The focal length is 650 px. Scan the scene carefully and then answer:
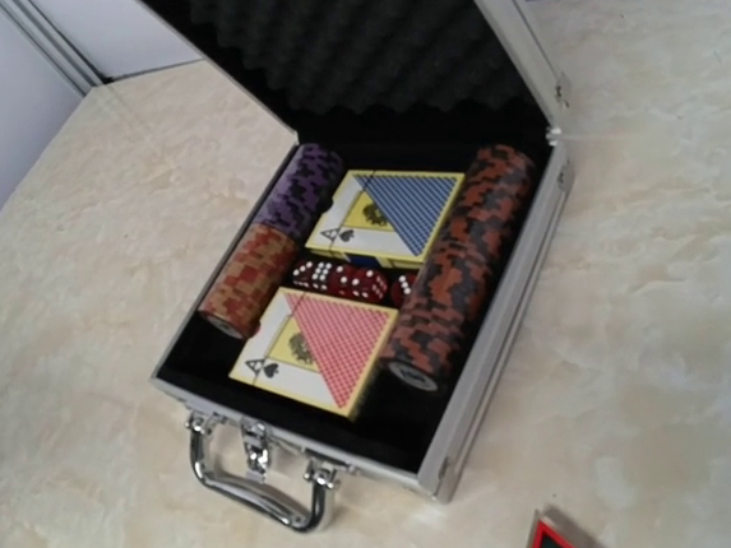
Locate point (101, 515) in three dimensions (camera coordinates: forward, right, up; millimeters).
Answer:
(391, -172, -158)

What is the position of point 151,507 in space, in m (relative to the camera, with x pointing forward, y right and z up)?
(0.377, -0.132, -0.145)

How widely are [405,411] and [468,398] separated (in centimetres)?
4.7

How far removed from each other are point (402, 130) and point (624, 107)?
0.14 meters

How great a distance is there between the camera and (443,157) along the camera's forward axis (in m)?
0.40

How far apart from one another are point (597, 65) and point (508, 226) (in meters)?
0.17

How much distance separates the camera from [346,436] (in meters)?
0.31

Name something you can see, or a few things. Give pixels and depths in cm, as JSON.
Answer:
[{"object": "red-backed card deck", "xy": [322, 346], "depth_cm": 35.4}, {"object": "blue-backed card deck", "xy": [391, 217], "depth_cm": 38.9}]

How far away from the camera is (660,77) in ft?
1.28

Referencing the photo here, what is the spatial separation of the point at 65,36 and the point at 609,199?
82.2 cm

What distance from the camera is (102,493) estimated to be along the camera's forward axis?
1.317 ft

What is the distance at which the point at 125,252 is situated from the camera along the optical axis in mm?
563

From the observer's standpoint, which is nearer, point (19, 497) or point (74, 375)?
point (19, 497)

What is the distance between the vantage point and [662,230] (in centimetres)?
32.8

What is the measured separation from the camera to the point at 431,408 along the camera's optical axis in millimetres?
321

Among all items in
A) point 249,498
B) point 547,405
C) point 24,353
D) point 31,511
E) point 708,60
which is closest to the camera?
point 547,405

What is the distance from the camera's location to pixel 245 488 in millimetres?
348

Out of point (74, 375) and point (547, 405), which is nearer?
point (547, 405)
